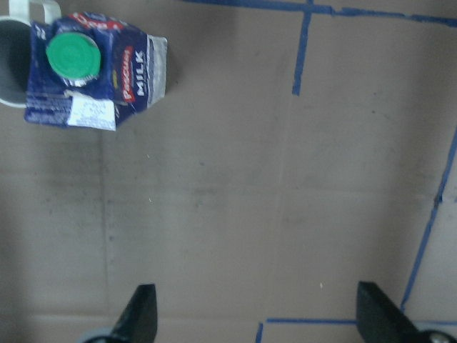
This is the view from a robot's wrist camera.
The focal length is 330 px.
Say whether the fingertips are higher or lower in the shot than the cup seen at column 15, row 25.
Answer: lower
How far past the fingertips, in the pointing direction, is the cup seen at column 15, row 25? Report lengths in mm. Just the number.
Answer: 170
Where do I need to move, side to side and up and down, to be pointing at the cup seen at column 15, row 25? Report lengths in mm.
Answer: 217 left, 181 up
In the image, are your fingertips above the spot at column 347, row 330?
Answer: yes
